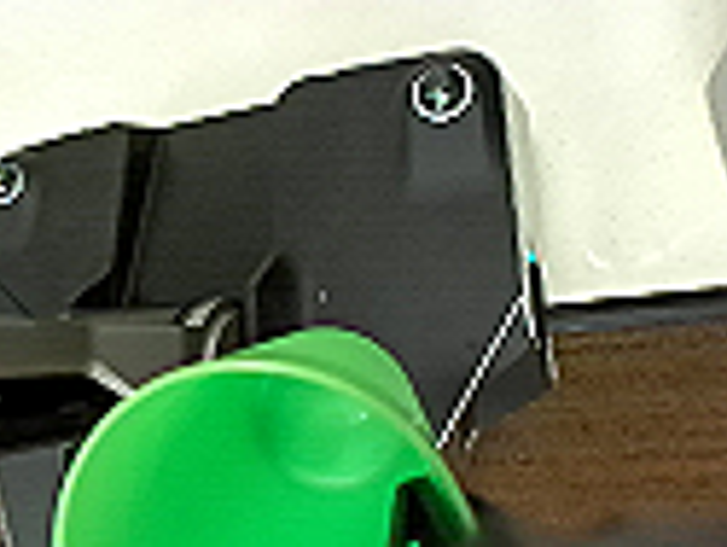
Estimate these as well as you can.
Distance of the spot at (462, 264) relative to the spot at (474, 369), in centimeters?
9
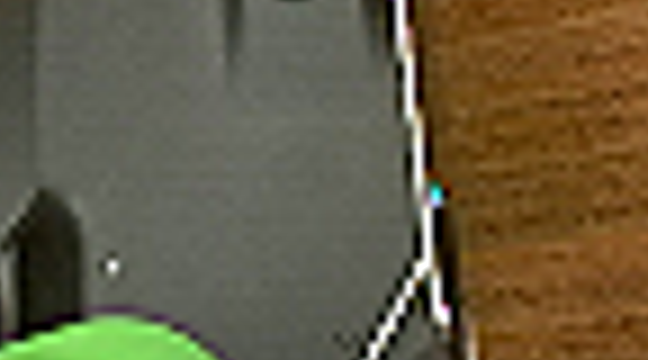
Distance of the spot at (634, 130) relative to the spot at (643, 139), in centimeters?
1
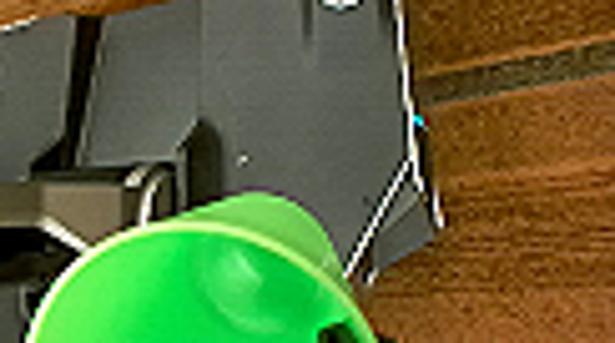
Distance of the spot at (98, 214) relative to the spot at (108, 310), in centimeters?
27
